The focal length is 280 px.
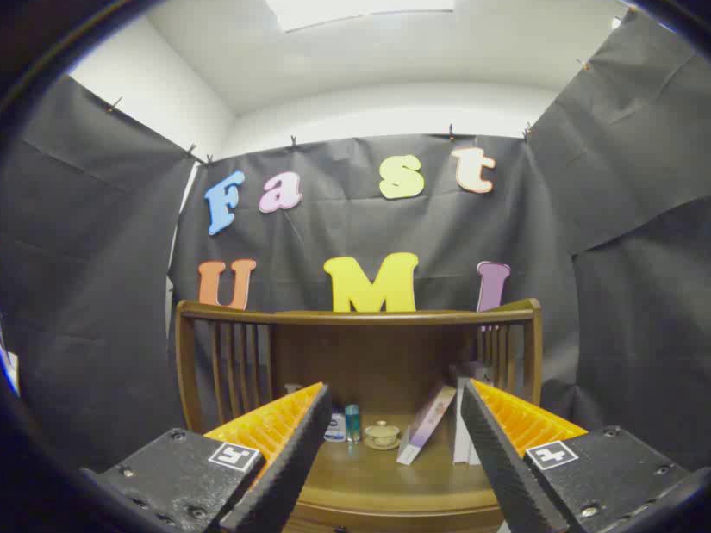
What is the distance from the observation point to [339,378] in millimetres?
628

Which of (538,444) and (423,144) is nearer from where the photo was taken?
(538,444)

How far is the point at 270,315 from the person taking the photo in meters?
0.348

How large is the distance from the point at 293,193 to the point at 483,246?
845 millimetres

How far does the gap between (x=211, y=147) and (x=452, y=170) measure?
220.4 centimetres

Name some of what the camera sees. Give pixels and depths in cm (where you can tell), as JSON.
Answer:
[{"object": "small cup", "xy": [382, 436], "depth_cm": 50.7}, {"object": "wooden cabinet", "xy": [387, 520]}, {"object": "countertop", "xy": [387, 477], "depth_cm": 38.4}]

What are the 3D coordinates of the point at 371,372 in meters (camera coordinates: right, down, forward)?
(0.031, 0.289, 0.617)

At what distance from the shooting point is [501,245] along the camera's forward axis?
92.9 centimetres

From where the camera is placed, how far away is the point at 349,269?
103.2 cm

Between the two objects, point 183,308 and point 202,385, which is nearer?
point 183,308

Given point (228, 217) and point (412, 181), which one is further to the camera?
point (228, 217)

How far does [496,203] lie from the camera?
3.210 feet

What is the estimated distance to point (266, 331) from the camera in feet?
2.203

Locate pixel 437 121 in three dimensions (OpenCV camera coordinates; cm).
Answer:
(53.3, -118.2, 164.0)

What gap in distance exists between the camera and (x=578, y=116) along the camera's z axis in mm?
610

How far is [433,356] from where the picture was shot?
0.596 metres

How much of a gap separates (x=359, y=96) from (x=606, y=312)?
7.777 feet

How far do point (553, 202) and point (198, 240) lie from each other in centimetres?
160.6
